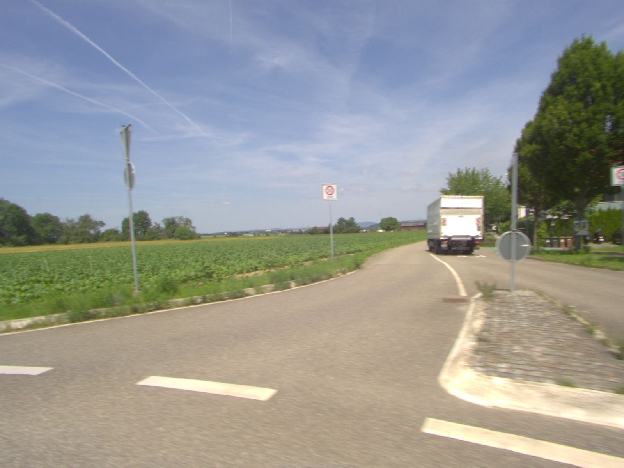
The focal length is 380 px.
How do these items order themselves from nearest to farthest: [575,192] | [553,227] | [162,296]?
[162,296] → [575,192] → [553,227]

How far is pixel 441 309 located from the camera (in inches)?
286

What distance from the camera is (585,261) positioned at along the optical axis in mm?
15040

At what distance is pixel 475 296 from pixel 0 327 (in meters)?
9.32

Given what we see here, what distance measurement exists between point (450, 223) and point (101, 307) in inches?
813

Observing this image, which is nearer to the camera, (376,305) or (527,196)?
(376,305)

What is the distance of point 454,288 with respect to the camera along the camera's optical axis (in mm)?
9772

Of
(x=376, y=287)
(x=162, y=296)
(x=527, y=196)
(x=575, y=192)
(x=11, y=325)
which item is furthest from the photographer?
(x=527, y=196)

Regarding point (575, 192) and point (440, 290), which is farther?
point (575, 192)

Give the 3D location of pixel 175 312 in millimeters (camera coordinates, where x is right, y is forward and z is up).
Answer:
(-2758, 7686, -1514)

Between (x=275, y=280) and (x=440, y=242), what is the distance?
18224 millimetres

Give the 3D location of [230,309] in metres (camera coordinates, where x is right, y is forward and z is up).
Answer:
(-1.67, 7.83, -1.49)

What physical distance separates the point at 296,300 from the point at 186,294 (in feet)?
8.17

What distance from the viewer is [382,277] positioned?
1239 centimetres

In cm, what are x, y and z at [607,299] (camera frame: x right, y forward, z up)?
(607, 785, -129)

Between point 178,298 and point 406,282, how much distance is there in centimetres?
632

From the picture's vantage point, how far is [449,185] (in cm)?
4294

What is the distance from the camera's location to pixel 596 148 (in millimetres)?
16238

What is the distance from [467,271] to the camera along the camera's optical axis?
14.1 metres

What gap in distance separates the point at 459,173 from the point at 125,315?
39425 mm

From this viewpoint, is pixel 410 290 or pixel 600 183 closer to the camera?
pixel 410 290

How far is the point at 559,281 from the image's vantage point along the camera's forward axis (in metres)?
10.6

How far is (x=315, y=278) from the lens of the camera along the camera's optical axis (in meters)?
11.6
